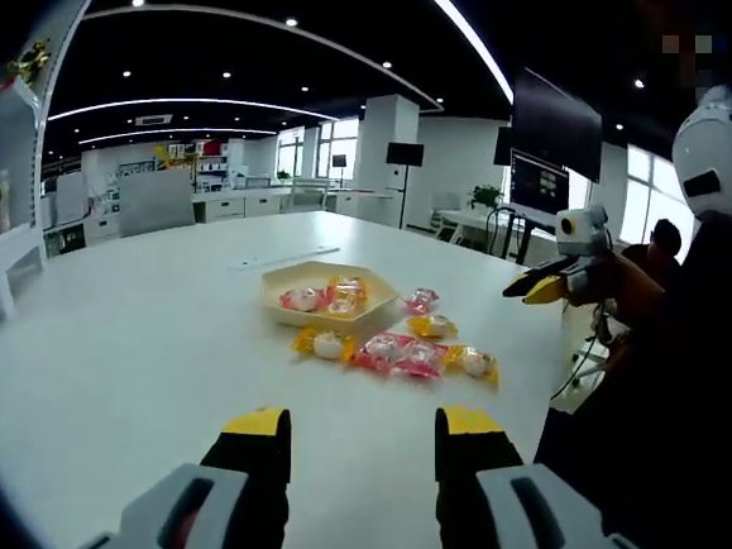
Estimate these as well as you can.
camera to the surface at x=315, y=234 distance pls
Use a full sentence. Answer: Along the camera's viewing axis, the surface at x=315, y=234 is 86.9 cm out.
checking depth order, the surface at x=393, y=425 or the surface at x=426, y=138 nearer the camera? Use a full sentence. Answer: When the surface at x=393, y=425 and the surface at x=426, y=138 are compared by distance to the camera, the closer is the surface at x=393, y=425.
Is the surface at x=462, y=402 set back farther from the camera than the surface at x=446, y=167? Answer: No
Tell me the distance from the camera to the surface at x=477, y=352. Use a full sentence. Answer: The distance from the camera to the surface at x=477, y=352 is 28.3 cm.
